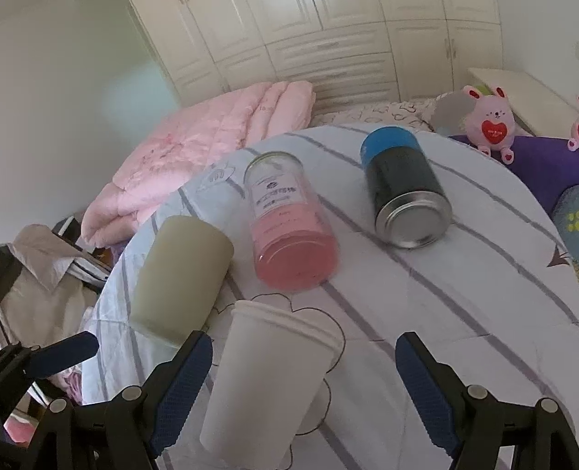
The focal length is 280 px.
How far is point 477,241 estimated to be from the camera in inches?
8.02

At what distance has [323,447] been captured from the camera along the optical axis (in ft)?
0.461

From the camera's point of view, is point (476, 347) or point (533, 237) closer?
point (476, 347)

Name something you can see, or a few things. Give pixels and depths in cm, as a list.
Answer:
- white cup (266, 379): 13.1 cm

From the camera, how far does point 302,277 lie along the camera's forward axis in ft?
0.736

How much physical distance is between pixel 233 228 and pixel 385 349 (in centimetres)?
21.3

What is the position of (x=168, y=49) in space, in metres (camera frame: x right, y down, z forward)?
(-0.896, -1.392, 1.629)

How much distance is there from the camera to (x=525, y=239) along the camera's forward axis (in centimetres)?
18.6

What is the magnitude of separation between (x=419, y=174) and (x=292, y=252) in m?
0.115

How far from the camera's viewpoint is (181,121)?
4.487 ft

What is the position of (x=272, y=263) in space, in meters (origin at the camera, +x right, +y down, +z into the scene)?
(-0.013, 0.020, 0.207)

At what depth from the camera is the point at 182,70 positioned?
175.8cm

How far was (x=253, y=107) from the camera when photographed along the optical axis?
1181mm

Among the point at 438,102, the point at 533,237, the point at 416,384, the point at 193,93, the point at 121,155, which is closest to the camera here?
the point at 416,384

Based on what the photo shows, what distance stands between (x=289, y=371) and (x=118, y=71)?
10.177 ft

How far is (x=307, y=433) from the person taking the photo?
0.151 m

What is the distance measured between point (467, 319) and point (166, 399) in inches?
7.48

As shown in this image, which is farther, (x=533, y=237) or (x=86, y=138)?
(x=86, y=138)
